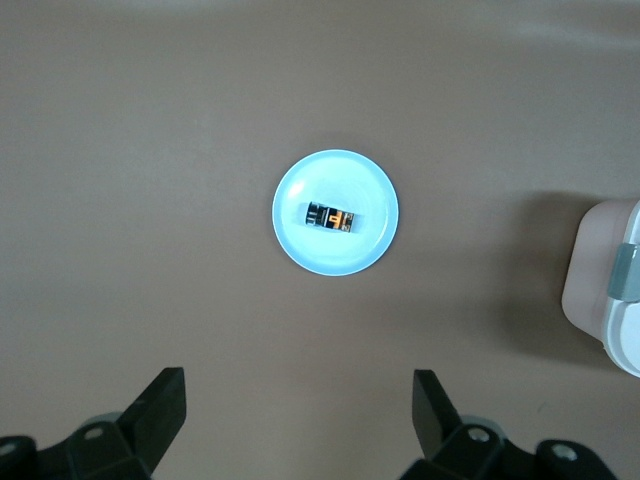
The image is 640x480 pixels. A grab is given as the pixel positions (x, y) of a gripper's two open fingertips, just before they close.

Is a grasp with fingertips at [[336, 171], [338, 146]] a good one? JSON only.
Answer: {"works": true}

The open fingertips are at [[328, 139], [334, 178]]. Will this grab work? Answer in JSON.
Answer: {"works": true}

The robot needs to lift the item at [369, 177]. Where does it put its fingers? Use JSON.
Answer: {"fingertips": [[331, 144], [331, 174]]}

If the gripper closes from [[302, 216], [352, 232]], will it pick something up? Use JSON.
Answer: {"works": true}

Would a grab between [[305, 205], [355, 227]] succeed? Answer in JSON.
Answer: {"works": true}

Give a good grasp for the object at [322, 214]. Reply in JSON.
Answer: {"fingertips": [[326, 233], [333, 201]]}

